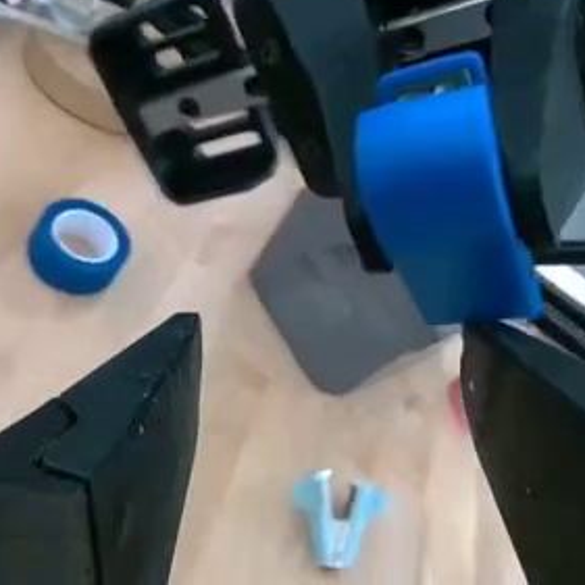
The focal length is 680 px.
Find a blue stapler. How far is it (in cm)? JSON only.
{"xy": [440, 211], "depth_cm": 8.6}
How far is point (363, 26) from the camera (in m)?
0.129
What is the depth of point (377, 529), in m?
0.437
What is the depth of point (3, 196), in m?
0.448
